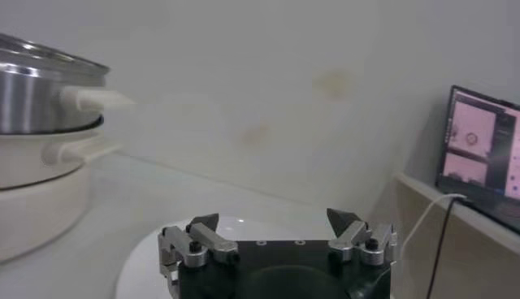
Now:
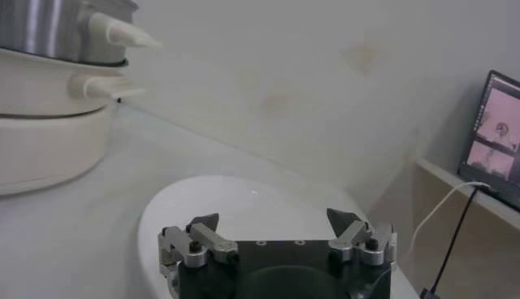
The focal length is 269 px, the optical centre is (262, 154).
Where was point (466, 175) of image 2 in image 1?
[444, 187]
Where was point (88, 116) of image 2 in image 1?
[67, 177]
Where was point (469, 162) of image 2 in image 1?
[445, 174]
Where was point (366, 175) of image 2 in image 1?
[351, 195]
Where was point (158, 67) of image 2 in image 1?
[139, 112]
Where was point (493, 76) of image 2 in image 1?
[455, 91]
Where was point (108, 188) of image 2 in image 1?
[91, 242]
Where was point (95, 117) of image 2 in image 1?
[74, 177]
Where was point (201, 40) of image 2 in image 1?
[179, 83]
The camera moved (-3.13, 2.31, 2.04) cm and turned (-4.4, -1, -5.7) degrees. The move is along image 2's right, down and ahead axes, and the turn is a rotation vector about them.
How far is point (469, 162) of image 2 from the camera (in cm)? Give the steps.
Same point in image 1: (445, 174)
Lens distortion: small
With the camera's turn undone = (445, 174) rotated by (4.4, 1, 5.7) degrees = (449, 172)
Disparity in x = 449 - 469 = -20 px
Pixels from centre = 449 - 262 = 187 px
Depth = (focal length · move right - pixels from centre · move ahead) / disparity = (269 · (-3.13) - 187 · 2.04) / (-20) = (-841.97 - 381.48) / (-20) = -1223.45 / (-20) = 61.2 cm
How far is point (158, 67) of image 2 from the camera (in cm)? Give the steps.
Same point in image 1: (139, 112)
Lens distortion: small
With the camera's turn undone = (139, 112) rotated by (4.4, 1, 5.7) degrees = (148, 79)
Disparity in y = 79 - 67 = 12 px
Pixels from centre = 79 - 154 = -75 px
Depth = (focal length · move down - pixels from centre · move ahead) / disparity = (269 · 2.31 - (-75) · 2.04) / 12 = (621.39 - (-153)) / 12 = 774.39 / 12 = 64.5 cm
